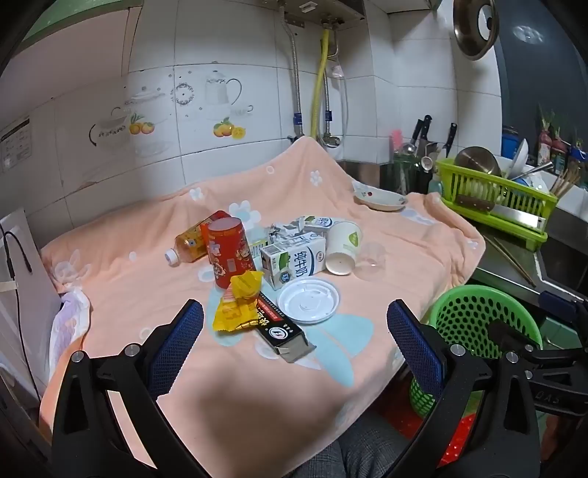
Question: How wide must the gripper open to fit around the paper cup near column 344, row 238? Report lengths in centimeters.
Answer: approximately 5.6 centimeters

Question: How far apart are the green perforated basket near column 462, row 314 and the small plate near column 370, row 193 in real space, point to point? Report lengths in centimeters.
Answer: approximately 52.6 centimeters

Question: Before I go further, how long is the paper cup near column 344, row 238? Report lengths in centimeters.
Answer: approximately 10.2 centimeters

